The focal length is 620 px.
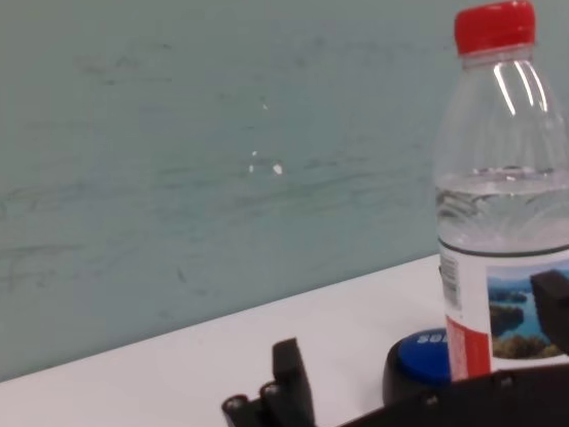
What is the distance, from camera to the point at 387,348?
18.47 inches

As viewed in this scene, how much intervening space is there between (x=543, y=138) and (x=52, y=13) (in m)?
0.37

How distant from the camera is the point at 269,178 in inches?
22.30

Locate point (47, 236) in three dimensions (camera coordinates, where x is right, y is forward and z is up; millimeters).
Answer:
(-186, 486, -18)

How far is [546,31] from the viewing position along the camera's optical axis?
695mm

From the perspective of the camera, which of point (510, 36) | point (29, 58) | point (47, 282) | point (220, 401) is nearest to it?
point (510, 36)

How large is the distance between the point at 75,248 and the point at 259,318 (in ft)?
0.55

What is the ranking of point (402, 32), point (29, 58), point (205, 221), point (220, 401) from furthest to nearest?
point (402, 32) > point (205, 221) > point (29, 58) > point (220, 401)

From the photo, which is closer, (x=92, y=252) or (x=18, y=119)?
(x=18, y=119)

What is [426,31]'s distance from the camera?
620mm

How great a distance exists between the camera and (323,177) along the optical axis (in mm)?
593

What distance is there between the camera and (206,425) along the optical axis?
1.292 ft

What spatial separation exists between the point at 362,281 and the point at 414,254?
0.08 m

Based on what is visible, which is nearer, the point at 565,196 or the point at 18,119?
the point at 565,196

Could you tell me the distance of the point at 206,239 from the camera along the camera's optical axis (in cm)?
54.7

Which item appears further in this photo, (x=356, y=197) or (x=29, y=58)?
(x=356, y=197)

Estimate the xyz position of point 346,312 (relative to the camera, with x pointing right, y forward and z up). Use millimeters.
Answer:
(54, 543, -87)

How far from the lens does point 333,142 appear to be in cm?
59.2

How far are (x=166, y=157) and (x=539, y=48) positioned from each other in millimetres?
442

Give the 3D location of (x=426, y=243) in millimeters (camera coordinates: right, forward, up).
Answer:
(152, 665, -32)

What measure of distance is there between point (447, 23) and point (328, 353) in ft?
1.19

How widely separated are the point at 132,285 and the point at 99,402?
11.3 centimetres

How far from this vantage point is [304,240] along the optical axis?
0.59 metres
